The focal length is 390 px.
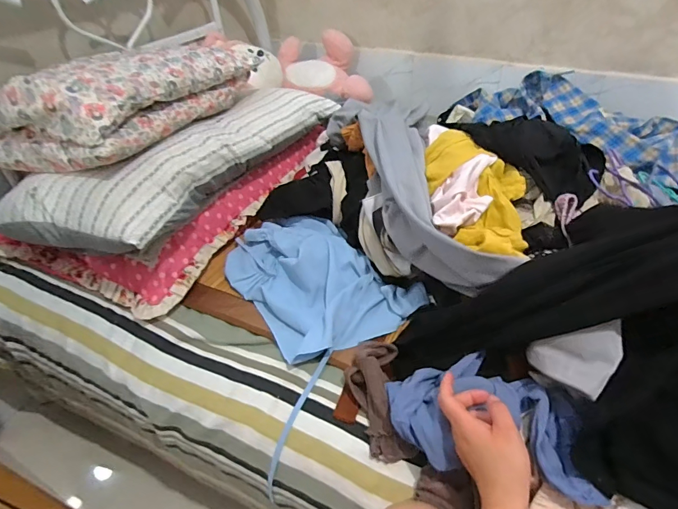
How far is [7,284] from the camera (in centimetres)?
76.7

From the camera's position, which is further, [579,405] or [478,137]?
[478,137]

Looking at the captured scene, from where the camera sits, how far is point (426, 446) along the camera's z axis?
0.460m

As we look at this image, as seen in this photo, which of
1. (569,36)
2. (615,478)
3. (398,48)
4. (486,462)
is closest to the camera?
(486,462)

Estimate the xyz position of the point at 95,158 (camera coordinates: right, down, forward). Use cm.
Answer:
(-37.5, -14.9, 62.6)

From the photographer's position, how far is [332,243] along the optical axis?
76.6cm

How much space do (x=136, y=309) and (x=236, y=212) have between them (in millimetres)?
277

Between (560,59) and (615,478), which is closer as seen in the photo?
(615,478)

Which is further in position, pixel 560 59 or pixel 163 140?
pixel 560 59

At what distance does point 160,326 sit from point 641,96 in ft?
4.758

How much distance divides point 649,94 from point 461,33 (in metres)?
0.615

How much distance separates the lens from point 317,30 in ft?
4.896

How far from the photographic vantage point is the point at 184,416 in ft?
2.041

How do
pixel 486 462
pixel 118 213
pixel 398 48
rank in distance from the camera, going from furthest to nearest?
1. pixel 398 48
2. pixel 118 213
3. pixel 486 462

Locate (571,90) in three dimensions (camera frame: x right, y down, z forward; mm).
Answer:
(670, -472, 1063)

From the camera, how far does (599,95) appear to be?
3.869 feet

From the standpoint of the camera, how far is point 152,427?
0.661m

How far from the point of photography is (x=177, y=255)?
0.746 metres

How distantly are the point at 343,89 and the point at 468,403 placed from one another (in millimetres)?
1063

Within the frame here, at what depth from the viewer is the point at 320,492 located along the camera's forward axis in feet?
1.766

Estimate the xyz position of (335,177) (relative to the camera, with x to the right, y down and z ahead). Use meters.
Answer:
(-0.005, -0.167, 0.834)

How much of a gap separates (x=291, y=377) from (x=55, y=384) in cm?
50.5

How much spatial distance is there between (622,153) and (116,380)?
3.922 feet
